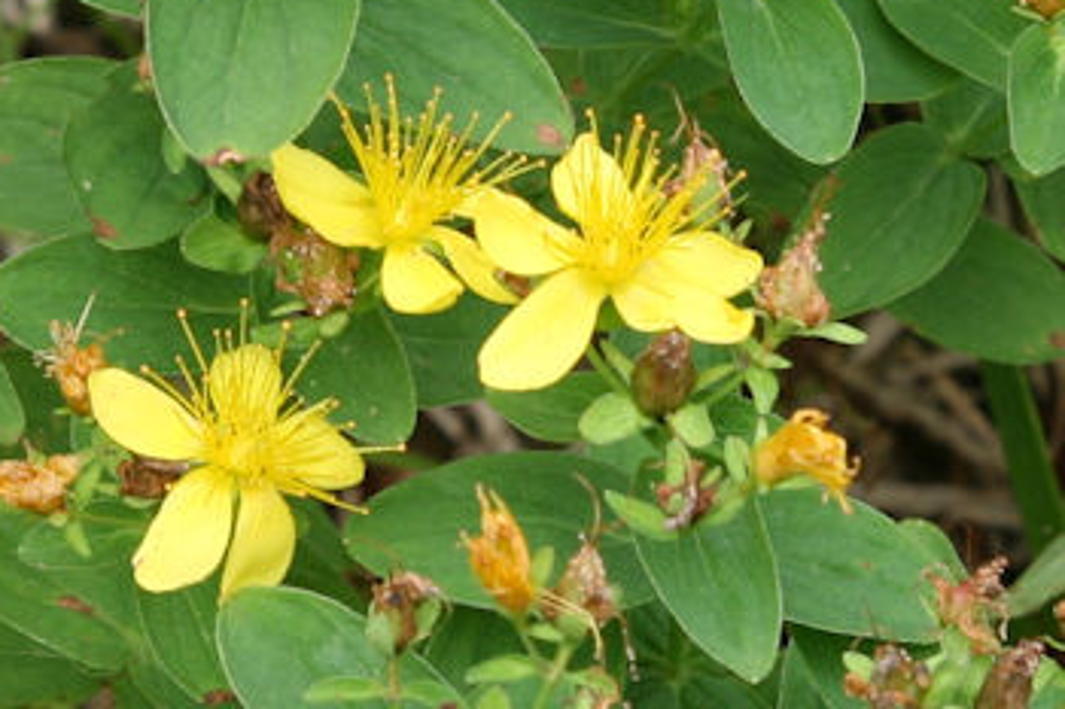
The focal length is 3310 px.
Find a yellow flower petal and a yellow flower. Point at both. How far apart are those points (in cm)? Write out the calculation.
Yellow flower petal: pixel (543, 333), depth ≈ 29.5 cm
Yellow flower: pixel (610, 260), depth ≈ 29.9 cm
Difference across the image ≈ 0.9 cm
Depth difference = 29.9 − 29.5 = 0.4 cm
Total distance = √(difference across the image² + depth difference²) = √(0.9² + 0.4²) = 1.0 cm
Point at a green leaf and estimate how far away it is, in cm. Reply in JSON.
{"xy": [454, 512], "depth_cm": 30.2}
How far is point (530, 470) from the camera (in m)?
0.304
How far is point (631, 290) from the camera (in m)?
0.300
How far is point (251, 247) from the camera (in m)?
0.312
